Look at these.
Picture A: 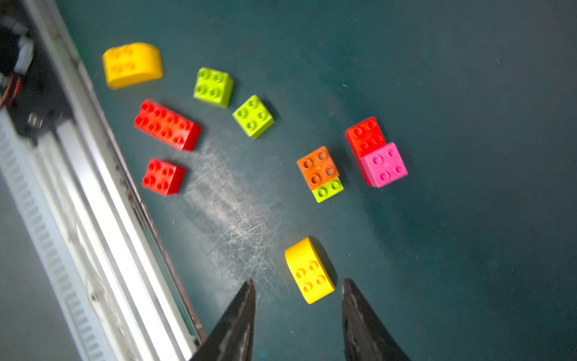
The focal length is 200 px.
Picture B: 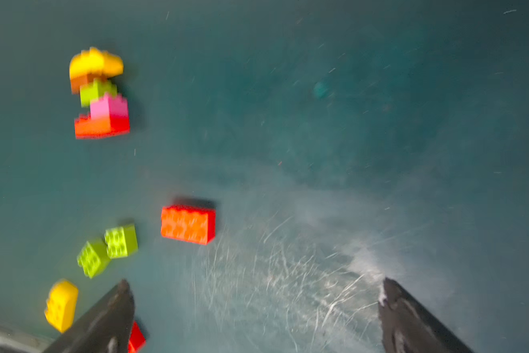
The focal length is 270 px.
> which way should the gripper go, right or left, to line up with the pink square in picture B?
left
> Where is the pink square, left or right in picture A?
right
